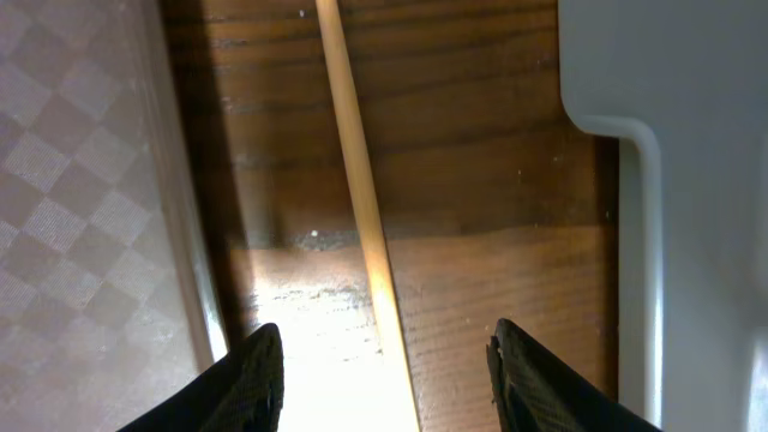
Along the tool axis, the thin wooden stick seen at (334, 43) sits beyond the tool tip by five centimetres.
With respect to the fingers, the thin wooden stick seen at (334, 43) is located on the left.
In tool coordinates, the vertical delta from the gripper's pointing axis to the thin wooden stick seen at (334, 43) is seven centimetres up.
